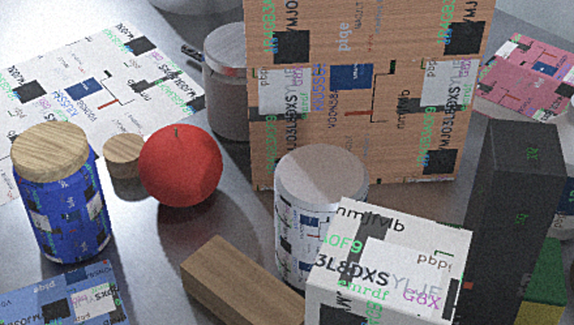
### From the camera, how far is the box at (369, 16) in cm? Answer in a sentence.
The picture puts the box at (369, 16) at a depth of 56.8 centimetres.

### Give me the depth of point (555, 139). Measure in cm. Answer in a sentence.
In this image, the depth of point (555, 139) is roughly 42.4 centimetres.

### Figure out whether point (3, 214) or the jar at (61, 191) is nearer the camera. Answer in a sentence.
Of the jar at (61, 191) and point (3, 214), nearest the camera position is the jar at (61, 191).

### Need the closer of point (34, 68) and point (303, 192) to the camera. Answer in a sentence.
From the camera's viewpoint, the closer of point (34, 68) and point (303, 192) is point (303, 192).

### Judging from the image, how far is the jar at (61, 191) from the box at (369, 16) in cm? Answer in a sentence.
The actual distance between the jar at (61, 191) and the box at (369, 16) is close to 28.2 centimetres.

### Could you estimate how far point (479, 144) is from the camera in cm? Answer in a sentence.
Point (479, 144) lies at roughly 74.8 centimetres from the camera.

